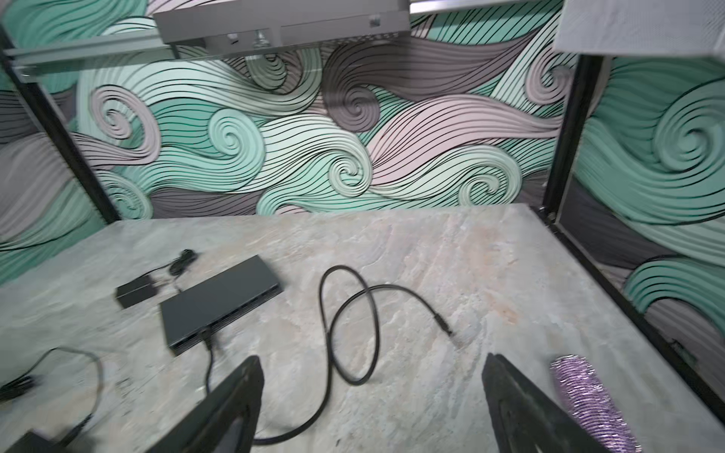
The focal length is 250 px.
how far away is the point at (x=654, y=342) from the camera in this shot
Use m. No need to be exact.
0.31 m
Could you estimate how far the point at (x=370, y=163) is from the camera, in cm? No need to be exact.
63 cm
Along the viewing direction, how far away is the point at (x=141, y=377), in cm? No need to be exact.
33 cm
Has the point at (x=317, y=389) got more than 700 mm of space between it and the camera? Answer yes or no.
No
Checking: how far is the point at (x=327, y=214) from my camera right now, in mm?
650 mm
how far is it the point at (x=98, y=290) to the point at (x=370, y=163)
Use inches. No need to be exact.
23 in
